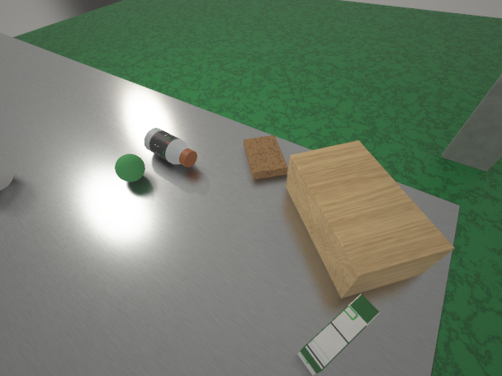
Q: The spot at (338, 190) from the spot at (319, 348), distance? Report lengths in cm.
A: 17 centimeters.
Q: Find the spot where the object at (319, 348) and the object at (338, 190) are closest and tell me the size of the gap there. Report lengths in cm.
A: 1 centimeter.
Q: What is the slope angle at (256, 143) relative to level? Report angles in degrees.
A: 0°.
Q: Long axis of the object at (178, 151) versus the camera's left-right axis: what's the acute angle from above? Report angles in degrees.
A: 35°.
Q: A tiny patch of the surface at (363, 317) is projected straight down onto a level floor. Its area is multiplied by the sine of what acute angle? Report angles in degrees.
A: 90°.
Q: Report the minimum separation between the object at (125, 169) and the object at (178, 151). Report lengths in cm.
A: 3 centimeters.
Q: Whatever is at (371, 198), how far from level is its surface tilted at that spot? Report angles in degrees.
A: 0°.
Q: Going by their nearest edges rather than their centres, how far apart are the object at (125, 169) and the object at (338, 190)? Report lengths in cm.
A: 23 centimeters.
